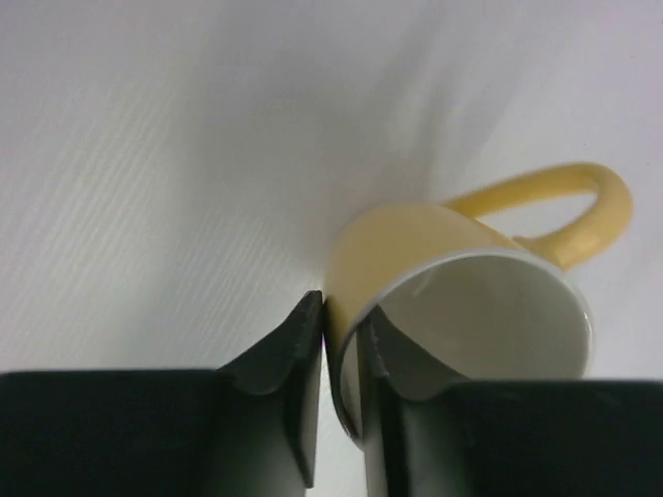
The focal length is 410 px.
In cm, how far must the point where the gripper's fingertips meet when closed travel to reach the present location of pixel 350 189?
7.4

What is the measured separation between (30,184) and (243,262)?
0.317 feet

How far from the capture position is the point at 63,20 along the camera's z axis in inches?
6.17

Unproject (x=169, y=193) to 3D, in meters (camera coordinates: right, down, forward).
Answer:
(-0.077, -0.026, 0.185)

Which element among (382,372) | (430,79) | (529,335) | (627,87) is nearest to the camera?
(382,372)

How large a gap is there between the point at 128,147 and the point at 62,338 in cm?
9.9

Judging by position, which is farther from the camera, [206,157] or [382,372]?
[206,157]

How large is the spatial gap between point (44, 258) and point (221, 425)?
188 millimetres

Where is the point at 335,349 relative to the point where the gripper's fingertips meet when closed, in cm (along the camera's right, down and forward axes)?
(-0.1, 1.0, -3.2)

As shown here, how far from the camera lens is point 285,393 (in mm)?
57

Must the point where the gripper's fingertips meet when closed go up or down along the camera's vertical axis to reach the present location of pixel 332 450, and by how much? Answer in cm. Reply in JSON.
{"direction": "down", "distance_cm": 10.8}

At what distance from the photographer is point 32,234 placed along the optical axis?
0.582ft

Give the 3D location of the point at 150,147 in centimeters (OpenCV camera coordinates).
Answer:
(-8.2, -4.5, 17.7)

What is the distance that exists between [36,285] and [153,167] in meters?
0.078

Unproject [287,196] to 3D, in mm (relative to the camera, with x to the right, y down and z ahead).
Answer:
(-24, -26, 198)

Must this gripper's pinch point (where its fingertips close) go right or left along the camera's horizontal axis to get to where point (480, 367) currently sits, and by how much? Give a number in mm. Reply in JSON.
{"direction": "right", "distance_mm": 55}

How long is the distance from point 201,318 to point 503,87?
0.195 meters

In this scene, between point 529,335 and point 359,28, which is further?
point 359,28

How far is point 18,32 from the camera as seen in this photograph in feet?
0.508

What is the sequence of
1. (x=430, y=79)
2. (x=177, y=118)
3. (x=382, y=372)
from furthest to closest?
(x=430, y=79) > (x=177, y=118) > (x=382, y=372)

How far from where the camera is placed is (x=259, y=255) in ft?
0.668

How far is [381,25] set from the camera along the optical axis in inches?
7.25

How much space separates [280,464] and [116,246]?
0.520 ft

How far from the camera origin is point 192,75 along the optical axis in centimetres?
17.3

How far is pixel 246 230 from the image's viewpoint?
0.651ft

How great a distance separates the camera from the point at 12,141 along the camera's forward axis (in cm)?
16.5

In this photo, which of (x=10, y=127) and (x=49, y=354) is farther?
(x=49, y=354)
